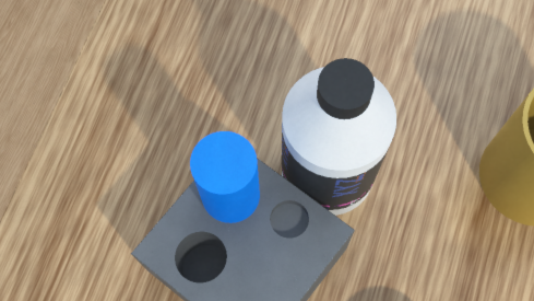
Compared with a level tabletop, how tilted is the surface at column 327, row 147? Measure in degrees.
53
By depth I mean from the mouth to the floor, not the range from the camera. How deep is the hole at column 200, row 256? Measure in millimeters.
36
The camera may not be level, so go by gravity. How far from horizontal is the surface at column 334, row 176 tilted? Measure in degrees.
90
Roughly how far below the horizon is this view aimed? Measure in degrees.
69
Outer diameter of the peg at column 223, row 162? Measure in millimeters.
37
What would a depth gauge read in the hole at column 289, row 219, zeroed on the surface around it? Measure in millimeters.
7
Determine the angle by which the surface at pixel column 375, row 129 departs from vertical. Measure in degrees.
37
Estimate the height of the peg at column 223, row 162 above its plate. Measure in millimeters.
60
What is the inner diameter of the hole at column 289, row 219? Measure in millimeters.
25
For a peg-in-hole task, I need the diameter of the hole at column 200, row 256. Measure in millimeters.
32
